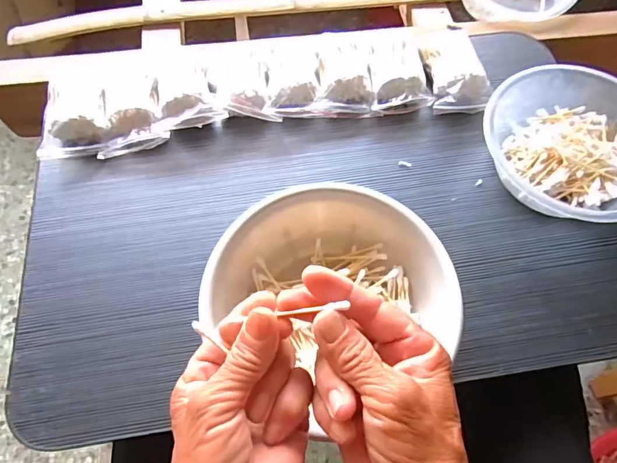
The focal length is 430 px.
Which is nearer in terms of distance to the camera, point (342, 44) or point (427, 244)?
point (427, 244)

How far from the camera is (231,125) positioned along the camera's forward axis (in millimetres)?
481

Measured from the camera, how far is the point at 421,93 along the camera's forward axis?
1.509ft

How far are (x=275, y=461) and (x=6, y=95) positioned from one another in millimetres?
537

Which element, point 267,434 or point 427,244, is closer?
point 267,434

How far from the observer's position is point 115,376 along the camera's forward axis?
38.6 cm

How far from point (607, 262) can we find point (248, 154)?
373 mm

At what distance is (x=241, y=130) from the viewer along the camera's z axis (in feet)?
1.58

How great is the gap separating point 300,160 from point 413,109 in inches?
5.28

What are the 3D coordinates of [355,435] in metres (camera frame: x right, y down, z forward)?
(0.024, 0.105, 0.223)

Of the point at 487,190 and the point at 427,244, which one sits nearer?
the point at 427,244

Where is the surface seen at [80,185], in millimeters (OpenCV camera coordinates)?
(-235, -47, 446)

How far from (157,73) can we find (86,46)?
0.90 m

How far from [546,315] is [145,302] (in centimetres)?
37.1

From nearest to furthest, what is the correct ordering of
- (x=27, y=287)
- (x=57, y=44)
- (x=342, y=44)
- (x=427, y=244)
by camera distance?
(x=427, y=244), (x=27, y=287), (x=342, y=44), (x=57, y=44)

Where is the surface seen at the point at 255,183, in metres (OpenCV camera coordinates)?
(-0.058, -0.053, 0.481)

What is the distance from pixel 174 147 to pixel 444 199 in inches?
11.54

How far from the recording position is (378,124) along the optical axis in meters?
0.48

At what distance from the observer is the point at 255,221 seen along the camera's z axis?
0.36 meters

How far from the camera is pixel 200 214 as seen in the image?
469 mm

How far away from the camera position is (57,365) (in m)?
0.37

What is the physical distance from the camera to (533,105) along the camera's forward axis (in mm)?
448

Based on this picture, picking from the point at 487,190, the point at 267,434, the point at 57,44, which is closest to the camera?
the point at 267,434
